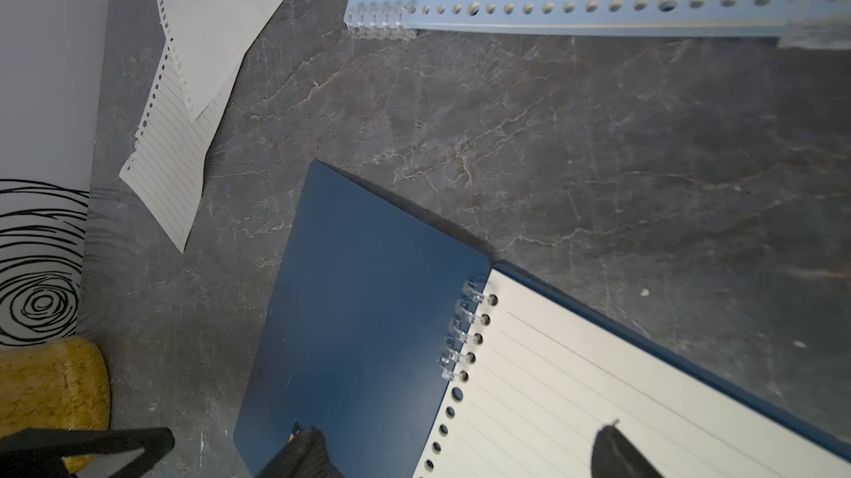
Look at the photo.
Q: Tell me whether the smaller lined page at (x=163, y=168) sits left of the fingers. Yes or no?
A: Yes.
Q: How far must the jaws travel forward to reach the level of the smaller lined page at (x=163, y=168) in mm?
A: 280
